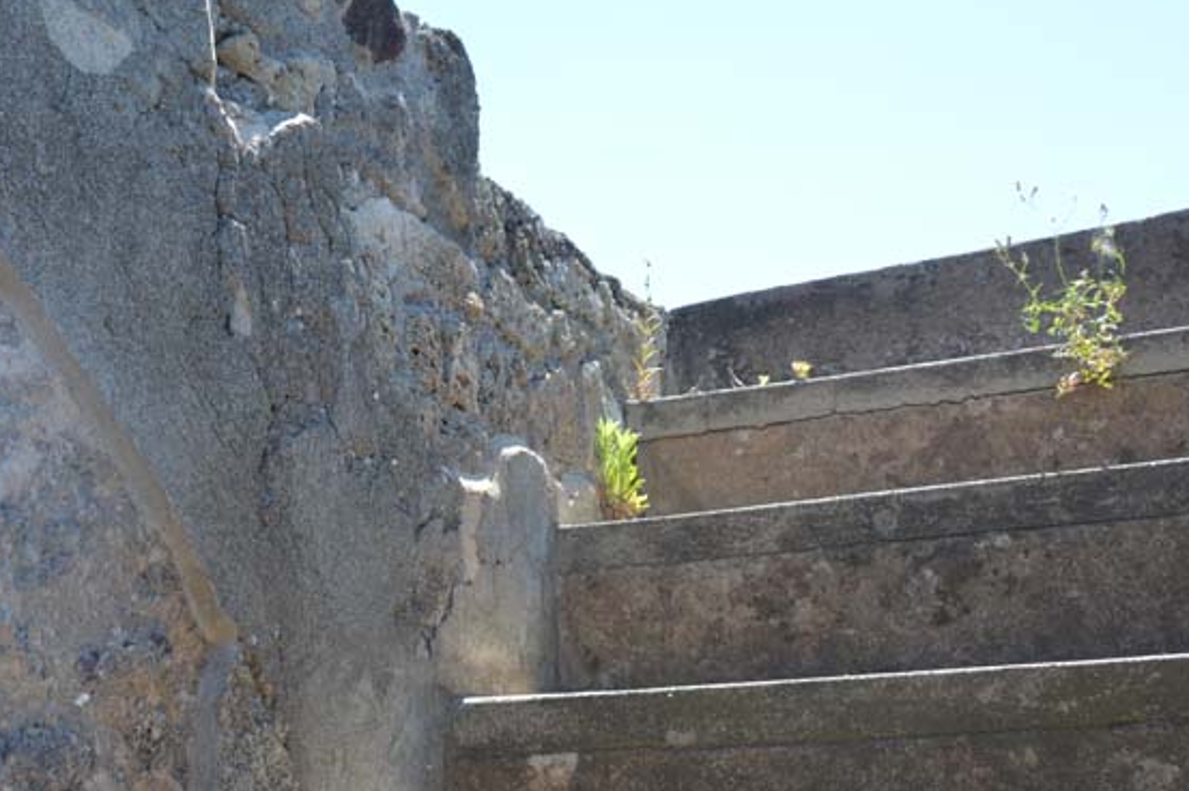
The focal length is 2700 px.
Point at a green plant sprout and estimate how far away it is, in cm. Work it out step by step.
Position in the image: (1076, 308)
Endpoints: (1052, 237), (1104, 385)
Size in pixels = √((1104 - 1052)² + (385 - 237)²) = 157 px
Physical size ≈ 24.0 cm
Distance = focal length × physical size / size in pixels = 2700 × 24.0 / 157 = 412.7 cm
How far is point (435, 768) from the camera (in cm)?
322.7
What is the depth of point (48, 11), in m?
2.796
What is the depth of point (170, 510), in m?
2.826
